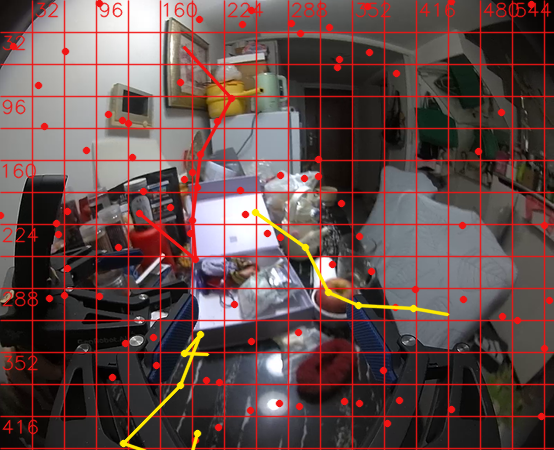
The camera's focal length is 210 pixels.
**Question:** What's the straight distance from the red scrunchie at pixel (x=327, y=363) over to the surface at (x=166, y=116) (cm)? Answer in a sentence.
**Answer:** distance from the red scrunchie at pixel (x=327, y=363) to the surface at (x=166, y=116) is roughly 104.5 centimetres

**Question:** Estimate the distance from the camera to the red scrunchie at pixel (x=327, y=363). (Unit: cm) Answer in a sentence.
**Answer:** The camera's distance to the red scrunchie at pixel (x=327, y=363) comes out to 26.9 centimetres.

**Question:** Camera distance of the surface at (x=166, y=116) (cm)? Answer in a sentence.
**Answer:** From the viewpoint of this photo, the surface at (x=166, y=116) is 76.6 centimetres away.

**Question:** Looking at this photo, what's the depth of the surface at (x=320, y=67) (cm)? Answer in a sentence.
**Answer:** In camera coordinates, the surface at (x=320, y=67) has a depth of 219.7 centimetres.

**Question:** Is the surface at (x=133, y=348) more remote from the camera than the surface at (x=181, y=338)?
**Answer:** No.

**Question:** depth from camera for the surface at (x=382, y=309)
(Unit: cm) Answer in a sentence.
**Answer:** The camera is separated from the surface at (x=382, y=309) by 39.8 centimetres.

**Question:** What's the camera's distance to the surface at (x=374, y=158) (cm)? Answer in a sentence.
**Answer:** The surface at (x=374, y=158) lies at roughly 291.0 centimetres from the camera.

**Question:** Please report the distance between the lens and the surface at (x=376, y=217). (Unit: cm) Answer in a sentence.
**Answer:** The surface at (x=376, y=217) has a depth from the camera of 96.7 centimetres.

